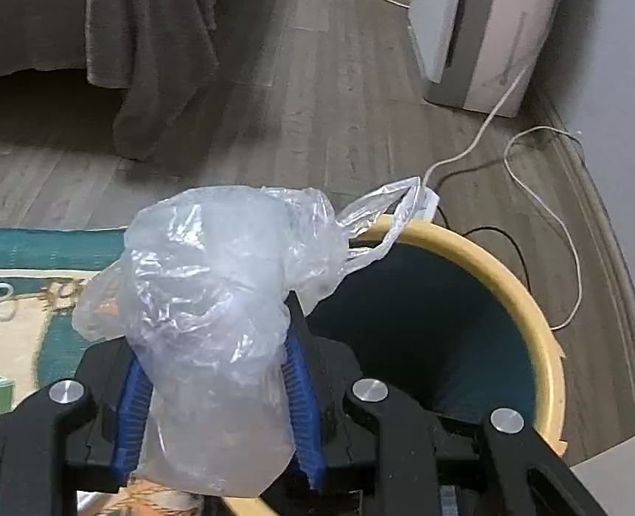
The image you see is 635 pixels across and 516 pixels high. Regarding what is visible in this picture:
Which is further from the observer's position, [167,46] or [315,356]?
[167,46]

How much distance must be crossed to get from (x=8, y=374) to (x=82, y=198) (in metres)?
0.48

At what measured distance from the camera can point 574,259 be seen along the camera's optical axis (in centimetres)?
71.7

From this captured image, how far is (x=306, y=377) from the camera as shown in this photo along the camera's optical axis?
0.09m

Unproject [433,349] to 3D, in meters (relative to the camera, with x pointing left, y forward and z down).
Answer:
(-0.112, 0.418, 0.088)

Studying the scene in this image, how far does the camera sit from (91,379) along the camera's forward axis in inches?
3.16

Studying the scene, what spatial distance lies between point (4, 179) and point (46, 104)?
0.767 feet

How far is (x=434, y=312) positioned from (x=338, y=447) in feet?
1.09

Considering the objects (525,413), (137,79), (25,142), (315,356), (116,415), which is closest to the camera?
(116,415)

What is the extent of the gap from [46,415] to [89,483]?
0.047 ft

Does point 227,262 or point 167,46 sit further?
point 167,46

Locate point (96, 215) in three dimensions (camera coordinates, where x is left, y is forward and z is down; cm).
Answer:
(34.8, 65.4, -6.3)

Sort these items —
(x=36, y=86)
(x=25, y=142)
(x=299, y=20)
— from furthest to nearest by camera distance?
(x=299, y=20)
(x=36, y=86)
(x=25, y=142)

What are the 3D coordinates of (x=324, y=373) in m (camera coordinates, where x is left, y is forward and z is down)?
(-0.002, 0.091, 0.023)

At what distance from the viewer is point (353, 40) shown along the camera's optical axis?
3.563 feet

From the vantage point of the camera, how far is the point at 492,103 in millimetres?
921

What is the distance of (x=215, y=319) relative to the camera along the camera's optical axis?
0.277 ft

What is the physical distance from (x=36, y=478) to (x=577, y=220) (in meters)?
0.88

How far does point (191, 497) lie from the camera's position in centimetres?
25.2

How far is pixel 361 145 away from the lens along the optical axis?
828 millimetres

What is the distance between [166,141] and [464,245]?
612 millimetres

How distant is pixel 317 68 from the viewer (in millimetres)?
982

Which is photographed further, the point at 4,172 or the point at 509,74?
the point at 509,74
